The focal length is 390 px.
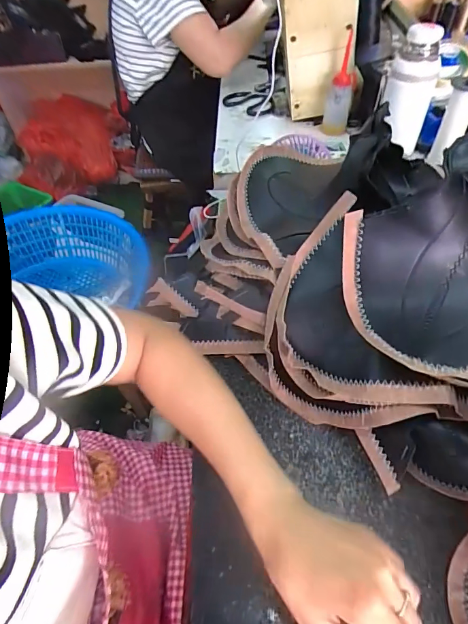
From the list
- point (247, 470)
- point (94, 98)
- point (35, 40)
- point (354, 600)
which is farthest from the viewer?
point (94, 98)

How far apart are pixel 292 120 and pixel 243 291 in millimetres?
564

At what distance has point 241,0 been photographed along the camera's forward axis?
0.99 m

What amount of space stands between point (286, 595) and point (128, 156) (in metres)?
1.77

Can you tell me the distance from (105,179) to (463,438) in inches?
69.06

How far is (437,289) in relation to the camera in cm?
34.6

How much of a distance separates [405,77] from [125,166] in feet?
4.57

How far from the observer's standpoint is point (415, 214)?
1.082 feet

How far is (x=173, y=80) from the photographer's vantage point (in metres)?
1.04

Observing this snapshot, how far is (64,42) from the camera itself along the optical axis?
4.418ft

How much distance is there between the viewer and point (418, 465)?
0.38 meters

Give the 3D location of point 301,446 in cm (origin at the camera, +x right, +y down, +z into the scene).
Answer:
(7.2, 14.5, 41.5)

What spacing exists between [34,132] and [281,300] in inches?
66.83

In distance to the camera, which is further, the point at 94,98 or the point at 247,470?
the point at 94,98

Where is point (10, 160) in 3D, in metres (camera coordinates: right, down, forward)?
(-0.965, -0.654, 1.669)

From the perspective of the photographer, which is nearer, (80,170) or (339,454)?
(339,454)

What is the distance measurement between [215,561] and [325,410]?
0.18 meters

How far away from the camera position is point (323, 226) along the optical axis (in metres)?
0.41

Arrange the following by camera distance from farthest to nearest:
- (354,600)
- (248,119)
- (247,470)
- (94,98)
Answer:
(94,98), (248,119), (247,470), (354,600)

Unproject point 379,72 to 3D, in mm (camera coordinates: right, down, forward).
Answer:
(264, -435, 700)

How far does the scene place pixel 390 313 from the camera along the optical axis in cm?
33.9

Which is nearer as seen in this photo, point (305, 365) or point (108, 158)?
point (305, 365)

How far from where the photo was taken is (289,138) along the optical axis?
2.076 feet
